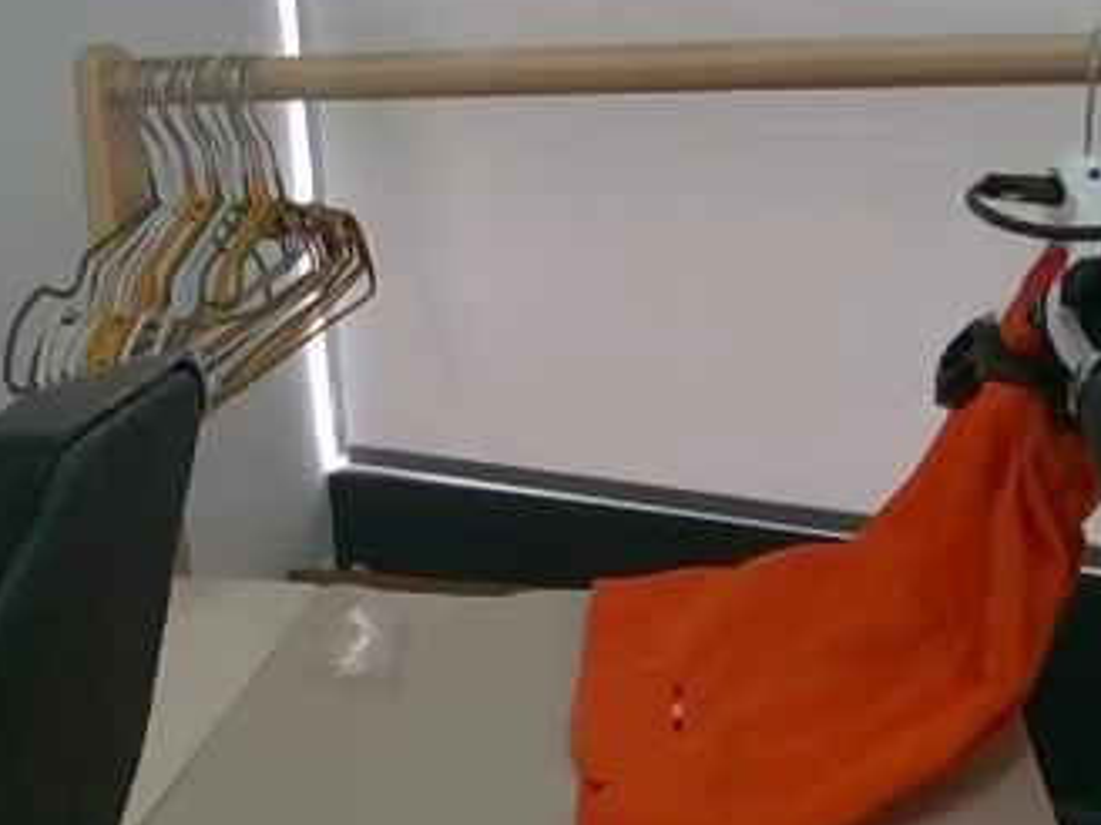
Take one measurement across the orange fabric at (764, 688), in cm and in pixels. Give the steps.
True size ≈ 24.8 cm
Opposite edges: (577, 784), (1080, 528)
Size in pixels = √((1080 - 577)² + (784 - 528)²) = 564 px
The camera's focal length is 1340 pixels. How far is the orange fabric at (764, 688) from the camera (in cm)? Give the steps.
Depth = focal length · true size / size in pixels = 1340 · 24.8 / 564 = 58.9 cm
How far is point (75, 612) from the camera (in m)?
0.076
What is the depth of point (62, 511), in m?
0.075
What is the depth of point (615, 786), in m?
0.581
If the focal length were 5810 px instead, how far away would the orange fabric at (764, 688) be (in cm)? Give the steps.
Depth = focal length · true size / size in pixels = 5810 · 24.8 / 564 = 255.5 cm
